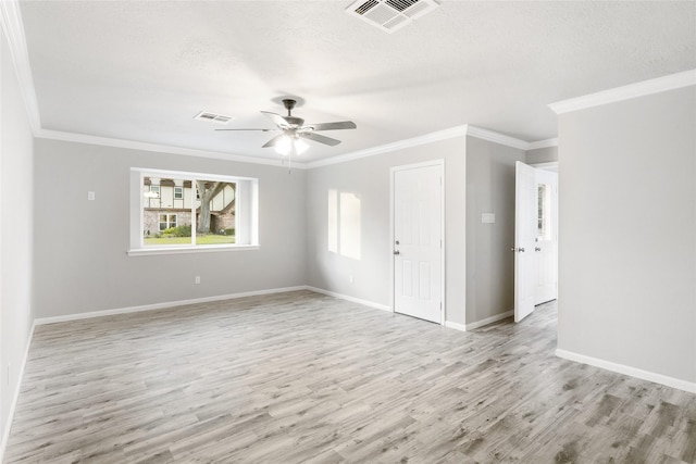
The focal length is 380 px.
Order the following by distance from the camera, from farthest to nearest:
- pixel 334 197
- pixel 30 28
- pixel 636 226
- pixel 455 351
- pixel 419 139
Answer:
pixel 334 197
pixel 419 139
pixel 455 351
pixel 636 226
pixel 30 28

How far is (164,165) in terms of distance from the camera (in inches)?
225

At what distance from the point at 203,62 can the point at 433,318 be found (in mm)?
3896

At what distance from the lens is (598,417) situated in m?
2.57

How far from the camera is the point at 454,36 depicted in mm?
2365

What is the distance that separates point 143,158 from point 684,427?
21.2ft

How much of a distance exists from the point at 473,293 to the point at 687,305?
2.07 meters

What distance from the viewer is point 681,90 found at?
2979 millimetres

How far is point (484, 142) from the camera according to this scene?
478 cm

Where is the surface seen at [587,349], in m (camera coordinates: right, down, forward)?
(2.23, 1.09, 3.53)

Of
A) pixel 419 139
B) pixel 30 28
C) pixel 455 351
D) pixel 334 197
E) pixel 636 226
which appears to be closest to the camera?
pixel 30 28

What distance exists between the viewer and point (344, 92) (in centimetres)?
335

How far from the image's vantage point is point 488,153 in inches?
191

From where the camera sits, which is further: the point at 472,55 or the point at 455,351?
the point at 455,351

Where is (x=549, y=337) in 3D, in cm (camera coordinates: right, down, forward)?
(229, 120, 430)

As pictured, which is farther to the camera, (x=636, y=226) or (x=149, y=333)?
(x=149, y=333)

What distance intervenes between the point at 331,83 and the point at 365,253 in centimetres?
330

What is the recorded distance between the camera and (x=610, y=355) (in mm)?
3375

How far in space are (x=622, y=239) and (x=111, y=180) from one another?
6.06 metres

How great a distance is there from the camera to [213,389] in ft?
9.86

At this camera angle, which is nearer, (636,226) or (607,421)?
(607,421)

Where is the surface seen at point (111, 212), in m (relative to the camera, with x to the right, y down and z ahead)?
(-3.30, -0.27, 5.29)

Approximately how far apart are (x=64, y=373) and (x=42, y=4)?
2.88m
